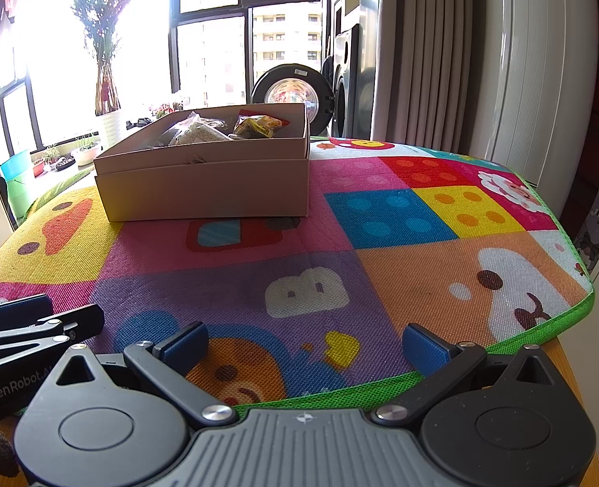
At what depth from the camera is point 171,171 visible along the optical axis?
0.744 feet

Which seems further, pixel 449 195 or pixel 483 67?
pixel 483 67

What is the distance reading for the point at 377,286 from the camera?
18.8 centimetres

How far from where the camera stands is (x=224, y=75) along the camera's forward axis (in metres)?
2.320

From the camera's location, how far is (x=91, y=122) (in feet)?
7.984

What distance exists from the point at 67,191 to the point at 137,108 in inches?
102.17

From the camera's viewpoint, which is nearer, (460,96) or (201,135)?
(201,135)

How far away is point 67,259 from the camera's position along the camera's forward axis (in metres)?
0.207

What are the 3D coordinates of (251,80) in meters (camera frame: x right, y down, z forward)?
(-0.432, -1.461, 2.347)

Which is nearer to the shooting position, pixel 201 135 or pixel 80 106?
pixel 201 135

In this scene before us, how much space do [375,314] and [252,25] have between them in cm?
272.3

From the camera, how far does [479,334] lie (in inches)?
5.94

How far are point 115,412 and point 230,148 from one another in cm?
20.5

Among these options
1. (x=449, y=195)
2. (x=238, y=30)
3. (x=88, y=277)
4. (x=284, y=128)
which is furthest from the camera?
(x=238, y=30)

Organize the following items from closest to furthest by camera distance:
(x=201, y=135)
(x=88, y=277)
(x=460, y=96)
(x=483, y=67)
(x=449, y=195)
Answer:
(x=88, y=277) < (x=201, y=135) < (x=449, y=195) < (x=483, y=67) < (x=460, y=96)

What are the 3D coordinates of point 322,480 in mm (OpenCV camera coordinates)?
(3, 38, 36)

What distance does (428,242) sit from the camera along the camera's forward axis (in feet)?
0.750

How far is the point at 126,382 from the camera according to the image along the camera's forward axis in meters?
0.074

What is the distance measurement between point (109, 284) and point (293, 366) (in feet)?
0.492

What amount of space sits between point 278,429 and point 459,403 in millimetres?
39

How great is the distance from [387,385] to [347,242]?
13.0cm

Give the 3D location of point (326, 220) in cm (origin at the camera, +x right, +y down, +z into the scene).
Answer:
(2.3, -2.0, 25.3)

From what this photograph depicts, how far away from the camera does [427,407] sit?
5.5cm
